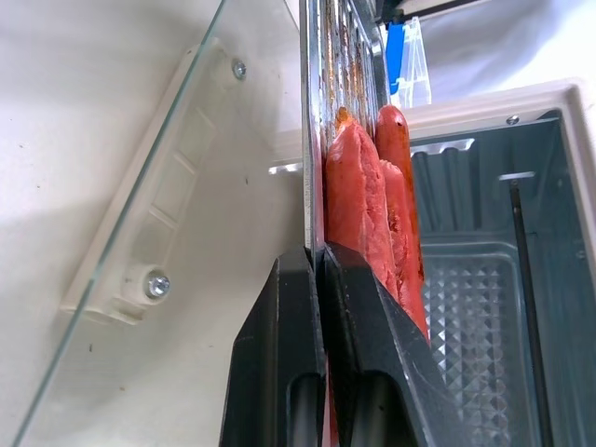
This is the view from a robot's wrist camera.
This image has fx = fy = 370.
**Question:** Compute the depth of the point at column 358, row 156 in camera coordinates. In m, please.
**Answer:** 0.106 m from the camera.

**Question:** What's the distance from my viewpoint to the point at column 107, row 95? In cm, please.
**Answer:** Maybe 16.6 cm.

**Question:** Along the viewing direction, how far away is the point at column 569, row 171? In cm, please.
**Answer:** 21.5 cm from the camera.

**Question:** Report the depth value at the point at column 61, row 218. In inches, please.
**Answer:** Around 5.6 in.

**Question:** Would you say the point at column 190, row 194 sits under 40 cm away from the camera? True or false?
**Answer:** True.

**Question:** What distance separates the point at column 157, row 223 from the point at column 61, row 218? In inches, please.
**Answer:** Best guess: 1.8 in.

